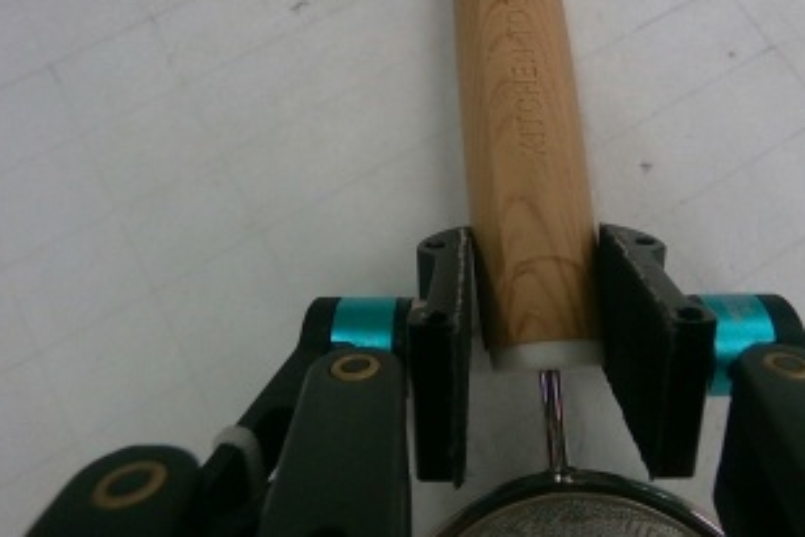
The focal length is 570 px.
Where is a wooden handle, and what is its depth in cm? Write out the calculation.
Pixel: (524, 136)
Edge pixels: (463, 147), (583, 136)
Size in the image = √((583 − 463)² + (147 − 136)²) = 121 px
Real size ≈ 2.0 cm
Depth = focal length × real size / size in the image = 570 × 2.0 / 121 = 9.4 cm
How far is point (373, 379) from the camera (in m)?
0.062
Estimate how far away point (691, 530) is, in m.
0.086
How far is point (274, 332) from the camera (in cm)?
11.1
